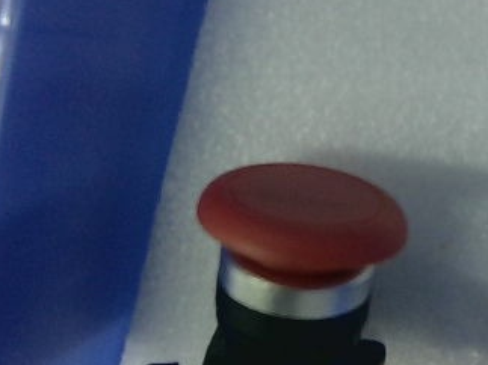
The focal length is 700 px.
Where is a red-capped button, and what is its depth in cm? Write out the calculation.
Location: (301, 225)
Endpoints: (203, 225), (405, 225)
Size in the image = 405 − 203 = 202 px
Physical size ≈ 3.8 cm
Depth = focal length × physical size / size in the image = 700 × 3.8 / 202 = 13.2 cm
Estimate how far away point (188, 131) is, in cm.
16.0
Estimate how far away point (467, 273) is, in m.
0.16
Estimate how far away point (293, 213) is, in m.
0.13
